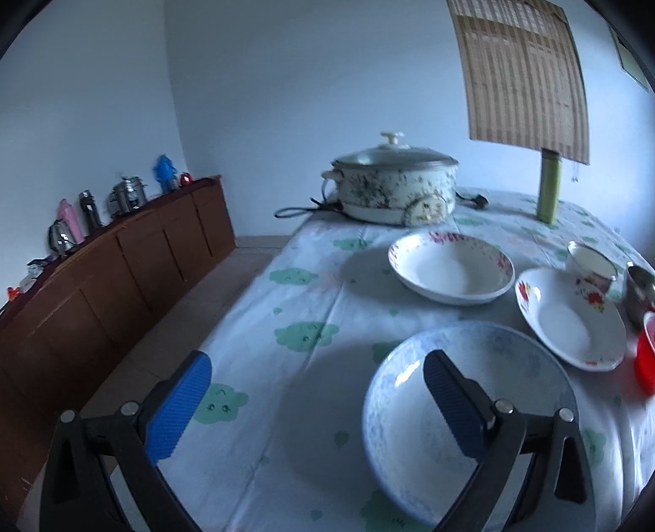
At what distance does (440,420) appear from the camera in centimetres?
15.5

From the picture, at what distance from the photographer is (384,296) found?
303 millimetres

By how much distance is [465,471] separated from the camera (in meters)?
0.115

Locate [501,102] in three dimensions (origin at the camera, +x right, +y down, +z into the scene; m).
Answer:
(1.277, -1.213, 1.276)

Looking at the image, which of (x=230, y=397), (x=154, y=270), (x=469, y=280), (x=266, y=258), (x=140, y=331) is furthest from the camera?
(x=266, y=258)

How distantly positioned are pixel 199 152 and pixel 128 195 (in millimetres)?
985

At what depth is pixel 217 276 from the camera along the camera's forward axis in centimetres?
205.3

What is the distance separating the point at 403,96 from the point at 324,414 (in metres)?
1.922

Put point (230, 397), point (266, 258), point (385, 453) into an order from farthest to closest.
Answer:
point (266, 258) → point (230, 397) → point (385, 453)

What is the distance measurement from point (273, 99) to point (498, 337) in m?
2.135

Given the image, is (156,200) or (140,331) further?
(156,200)

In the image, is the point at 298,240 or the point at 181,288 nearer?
the point at 298,240

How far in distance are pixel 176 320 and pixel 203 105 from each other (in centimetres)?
191.1

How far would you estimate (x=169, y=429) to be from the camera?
0.061 meters

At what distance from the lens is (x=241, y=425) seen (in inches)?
6.76

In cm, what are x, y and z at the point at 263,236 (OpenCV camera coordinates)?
(-61.0, -28.5, 242.2)

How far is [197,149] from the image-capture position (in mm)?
2123

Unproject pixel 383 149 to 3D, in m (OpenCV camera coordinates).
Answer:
(0.121, -0.253, 0.508)

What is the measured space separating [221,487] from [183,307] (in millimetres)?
1887

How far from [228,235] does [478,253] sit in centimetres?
239.9

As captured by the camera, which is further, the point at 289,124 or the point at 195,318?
the point at 289,124

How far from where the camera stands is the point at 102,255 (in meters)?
1.135

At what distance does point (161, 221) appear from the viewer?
1600mm
